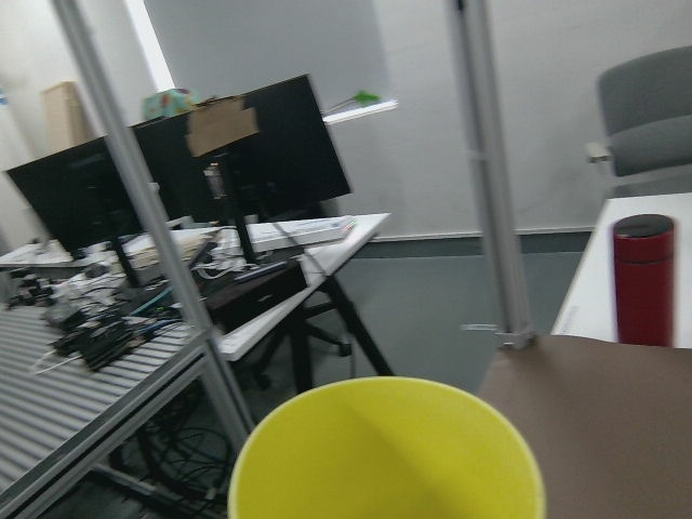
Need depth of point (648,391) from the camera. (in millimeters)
487 millimeters
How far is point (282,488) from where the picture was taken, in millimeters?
146 millimeters
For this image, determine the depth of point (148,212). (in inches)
34.4 inches
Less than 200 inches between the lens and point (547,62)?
yes
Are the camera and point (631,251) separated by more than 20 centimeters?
yes
